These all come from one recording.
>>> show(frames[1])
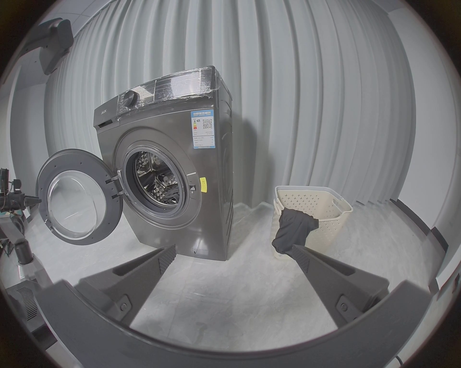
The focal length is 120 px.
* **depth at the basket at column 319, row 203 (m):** 0.68
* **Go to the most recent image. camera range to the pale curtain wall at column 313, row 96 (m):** 0.64
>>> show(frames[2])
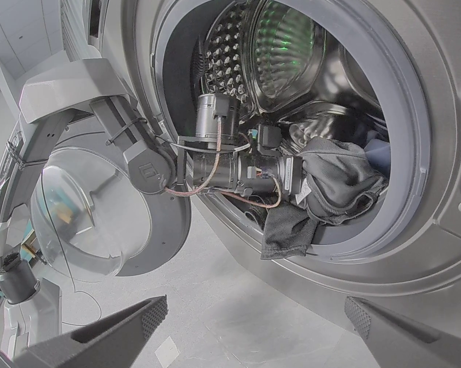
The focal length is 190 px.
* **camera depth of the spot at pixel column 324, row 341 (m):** 0.33
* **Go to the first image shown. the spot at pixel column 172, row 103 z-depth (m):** 0.30
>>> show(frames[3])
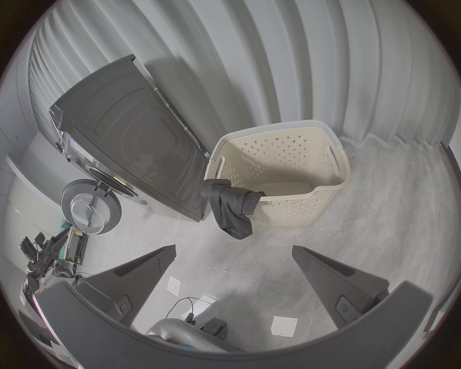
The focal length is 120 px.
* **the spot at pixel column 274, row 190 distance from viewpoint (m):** 0.64
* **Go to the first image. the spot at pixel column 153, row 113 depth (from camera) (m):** 0.32
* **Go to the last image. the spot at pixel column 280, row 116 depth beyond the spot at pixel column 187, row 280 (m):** 0.09
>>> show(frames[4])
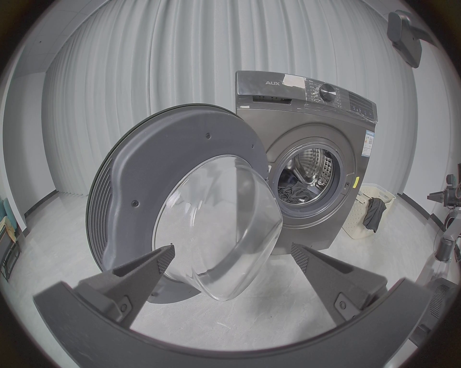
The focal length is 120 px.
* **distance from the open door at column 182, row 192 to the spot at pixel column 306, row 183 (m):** 0.82
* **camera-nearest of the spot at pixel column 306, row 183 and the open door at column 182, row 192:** open door at column 182, row 192
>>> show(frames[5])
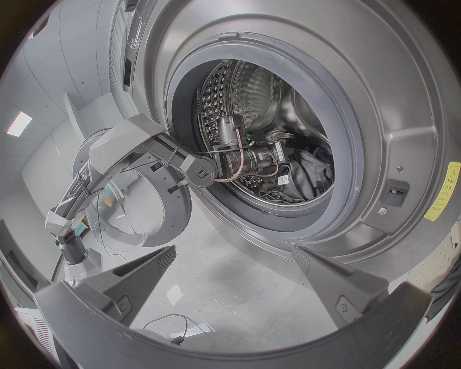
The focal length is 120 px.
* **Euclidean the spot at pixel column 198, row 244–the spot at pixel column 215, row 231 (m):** 0.13
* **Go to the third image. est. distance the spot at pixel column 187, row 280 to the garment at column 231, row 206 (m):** 0.57
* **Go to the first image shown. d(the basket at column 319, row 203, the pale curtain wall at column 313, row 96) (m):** 0.72
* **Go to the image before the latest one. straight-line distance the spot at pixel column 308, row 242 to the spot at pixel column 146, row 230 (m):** 0.73
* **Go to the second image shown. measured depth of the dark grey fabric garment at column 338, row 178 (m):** 0.21
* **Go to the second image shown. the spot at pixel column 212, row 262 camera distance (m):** 0.72
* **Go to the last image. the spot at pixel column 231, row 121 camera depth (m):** 0.22
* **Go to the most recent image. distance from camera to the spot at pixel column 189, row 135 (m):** 0.27
